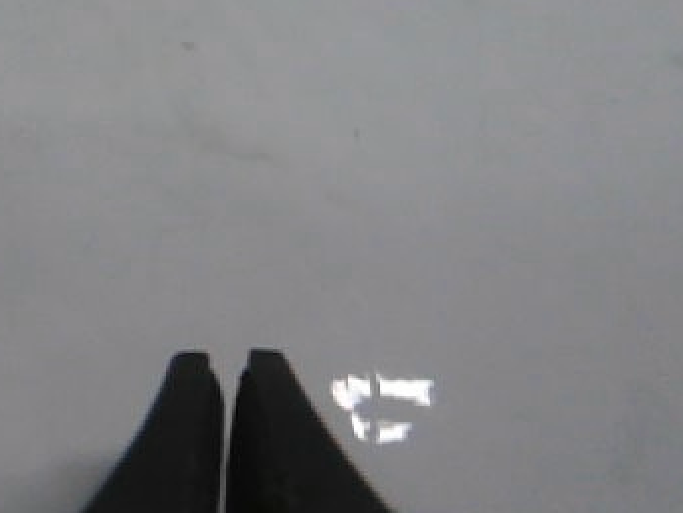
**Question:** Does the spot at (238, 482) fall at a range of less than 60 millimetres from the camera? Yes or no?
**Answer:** no

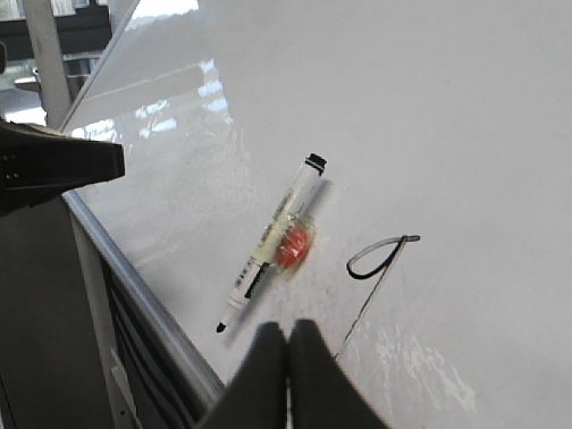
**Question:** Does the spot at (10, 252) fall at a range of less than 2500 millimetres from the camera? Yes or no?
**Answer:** yes

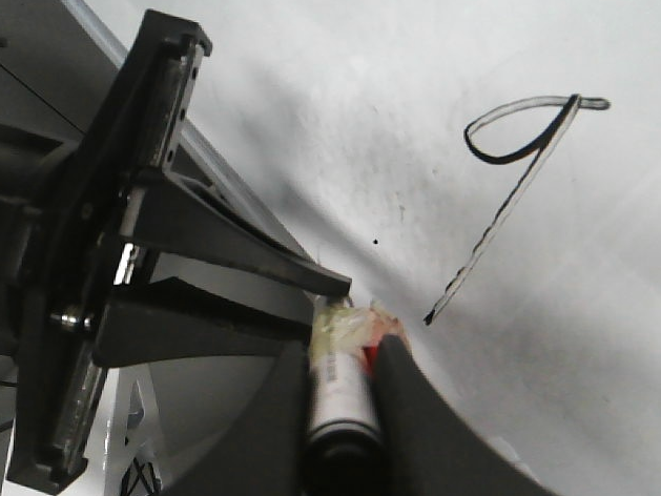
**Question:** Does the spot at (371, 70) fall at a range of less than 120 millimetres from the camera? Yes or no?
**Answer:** no

